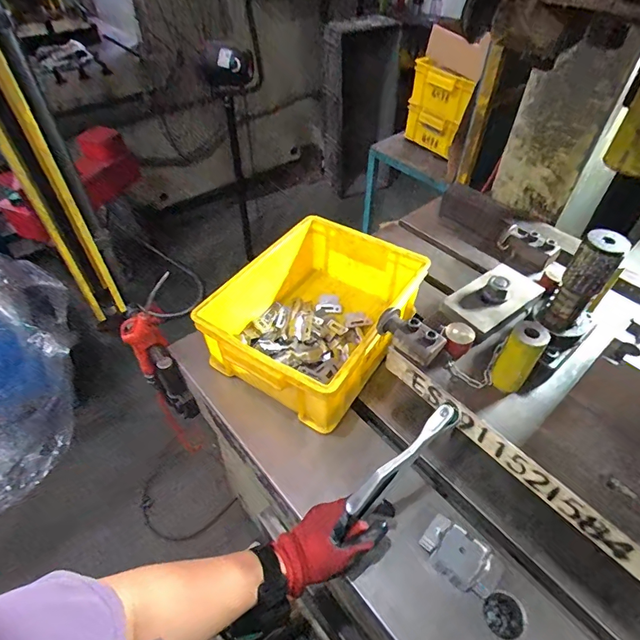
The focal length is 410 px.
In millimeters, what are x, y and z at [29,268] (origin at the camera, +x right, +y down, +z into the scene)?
(-1117, -199, 1589)

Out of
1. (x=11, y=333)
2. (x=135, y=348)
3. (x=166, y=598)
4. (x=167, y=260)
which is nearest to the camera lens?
(x=166, y=598)

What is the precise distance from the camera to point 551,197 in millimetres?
904

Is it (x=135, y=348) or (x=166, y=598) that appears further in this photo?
(x=135, y=348)

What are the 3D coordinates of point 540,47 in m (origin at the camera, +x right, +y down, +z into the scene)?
(0.170, -0.210, 0.319)

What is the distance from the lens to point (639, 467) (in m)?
0.473

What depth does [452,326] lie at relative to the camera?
0.572m

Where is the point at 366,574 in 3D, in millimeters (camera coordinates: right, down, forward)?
(59, 319, 518)

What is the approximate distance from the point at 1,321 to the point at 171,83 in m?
1.483

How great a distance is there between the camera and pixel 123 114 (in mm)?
2364

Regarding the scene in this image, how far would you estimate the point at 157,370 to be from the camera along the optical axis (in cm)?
78.5

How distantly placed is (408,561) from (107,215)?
2217 mm

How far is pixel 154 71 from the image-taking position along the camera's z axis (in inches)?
83.31

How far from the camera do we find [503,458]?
0.508 m

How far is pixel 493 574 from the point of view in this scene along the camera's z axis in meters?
0.482

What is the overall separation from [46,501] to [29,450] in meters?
0.237

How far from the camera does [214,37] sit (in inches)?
79.59

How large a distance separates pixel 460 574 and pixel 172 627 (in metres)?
0.323

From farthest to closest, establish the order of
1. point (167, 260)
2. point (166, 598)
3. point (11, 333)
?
point (167, 260) → point (11, 333) → point (166, 598)

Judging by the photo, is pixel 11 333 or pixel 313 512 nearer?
pixel 313 512

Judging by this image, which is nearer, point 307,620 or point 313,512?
point 313,512

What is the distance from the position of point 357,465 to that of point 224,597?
0.244m

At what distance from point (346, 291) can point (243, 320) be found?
8.61 inches
